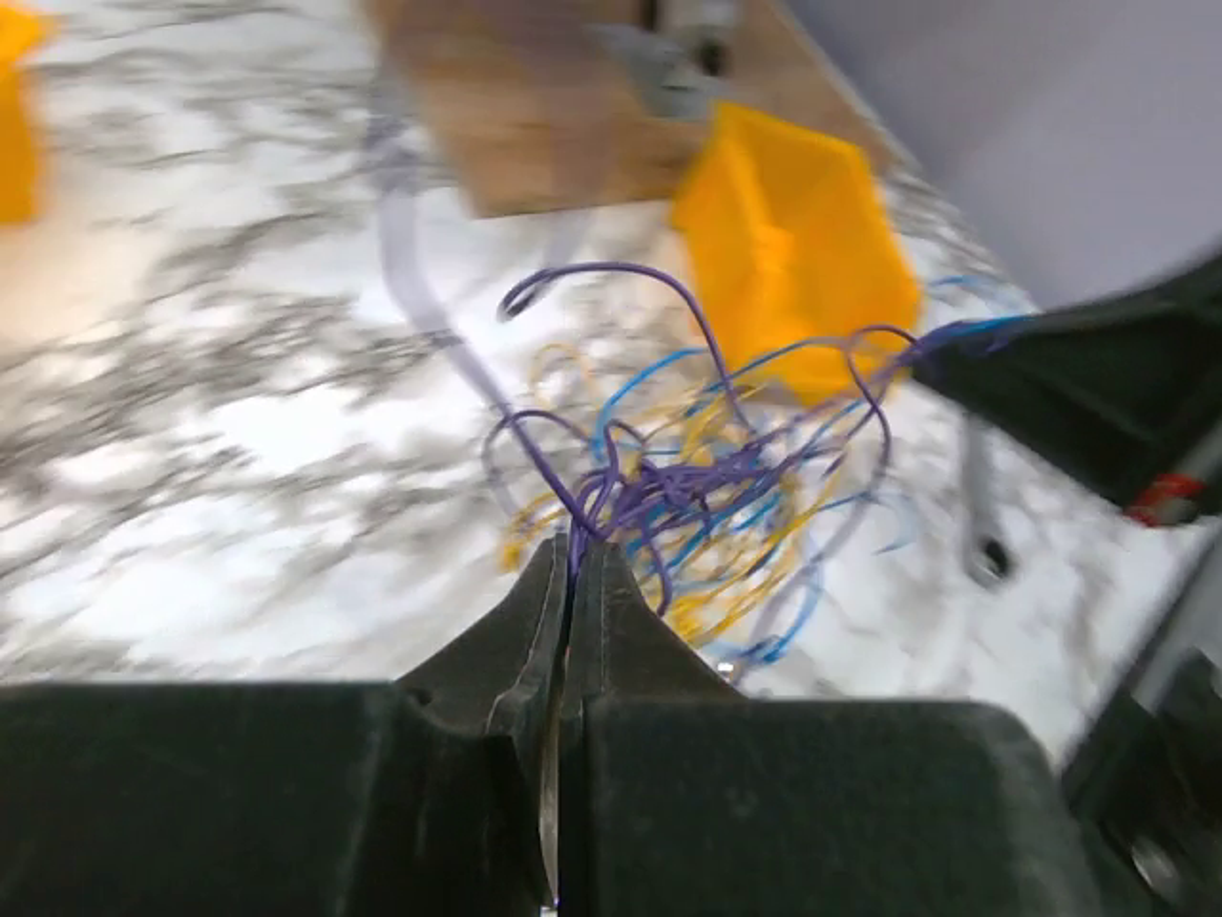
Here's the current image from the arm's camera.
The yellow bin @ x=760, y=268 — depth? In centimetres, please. ~40.5 centimetres
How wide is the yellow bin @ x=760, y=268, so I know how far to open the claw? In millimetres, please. ~130 millimetres
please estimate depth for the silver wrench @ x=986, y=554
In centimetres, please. ~48.8 centimetres
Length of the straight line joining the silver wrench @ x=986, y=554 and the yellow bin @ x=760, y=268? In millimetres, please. ~248 millimetres
